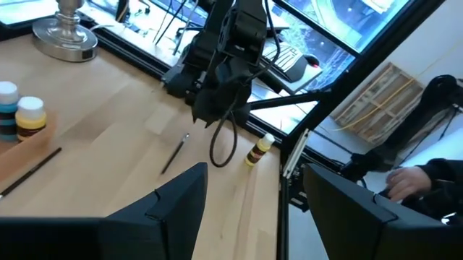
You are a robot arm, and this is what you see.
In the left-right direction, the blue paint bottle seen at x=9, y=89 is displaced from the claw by 32.3cm left.
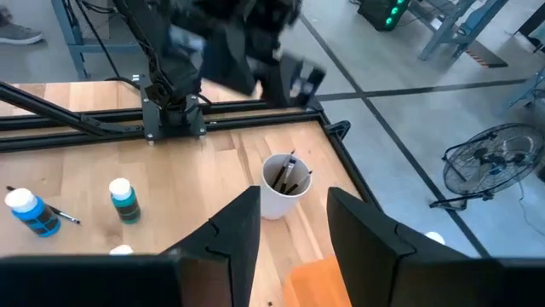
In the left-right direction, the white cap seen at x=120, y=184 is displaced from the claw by 23.5cm left.
